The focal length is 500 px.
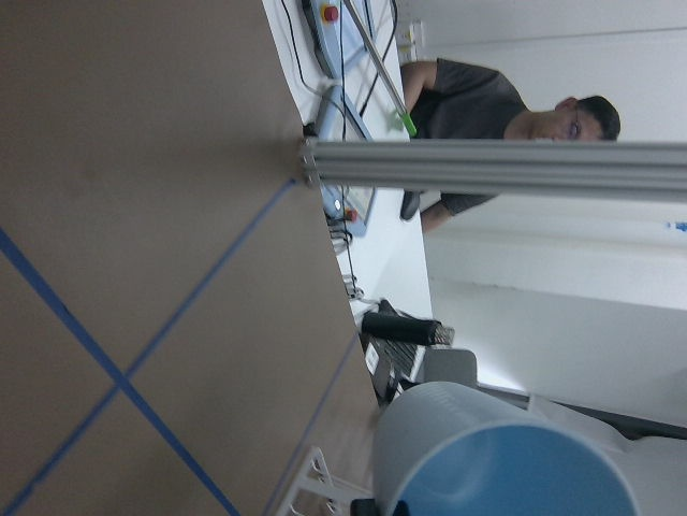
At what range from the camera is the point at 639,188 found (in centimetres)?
52.2

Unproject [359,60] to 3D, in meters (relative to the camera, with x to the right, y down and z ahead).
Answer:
(0.029, -0.389, 0.972)

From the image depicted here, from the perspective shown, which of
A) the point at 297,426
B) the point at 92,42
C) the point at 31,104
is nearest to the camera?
the point at 31,104

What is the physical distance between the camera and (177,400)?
0.505 meters

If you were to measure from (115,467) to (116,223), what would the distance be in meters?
0.217

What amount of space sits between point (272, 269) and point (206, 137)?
19.3 centimetres

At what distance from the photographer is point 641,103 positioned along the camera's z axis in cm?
226.0

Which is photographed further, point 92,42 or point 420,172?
point 420,172

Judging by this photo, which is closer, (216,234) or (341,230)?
(216,234)

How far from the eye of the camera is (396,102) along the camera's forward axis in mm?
1135

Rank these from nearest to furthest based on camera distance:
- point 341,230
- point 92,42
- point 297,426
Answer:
point 92,42
point 297,426
point 341,230

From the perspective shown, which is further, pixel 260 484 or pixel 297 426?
pixel 297 426

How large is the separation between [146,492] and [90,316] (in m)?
0.194

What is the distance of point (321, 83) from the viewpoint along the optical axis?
90.6 centimetres

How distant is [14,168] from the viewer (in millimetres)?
342

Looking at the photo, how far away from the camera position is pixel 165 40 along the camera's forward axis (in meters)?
0.450

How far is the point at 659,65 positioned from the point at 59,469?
2552mm

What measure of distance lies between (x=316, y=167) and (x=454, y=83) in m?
1.114

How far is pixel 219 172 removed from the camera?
529 mm

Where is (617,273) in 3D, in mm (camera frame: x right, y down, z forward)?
(1304, 61, 2376)

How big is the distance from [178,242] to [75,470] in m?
0.213

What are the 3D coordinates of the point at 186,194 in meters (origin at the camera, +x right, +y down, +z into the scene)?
(-0.154, -0.065, 0.489)

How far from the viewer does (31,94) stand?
348mm
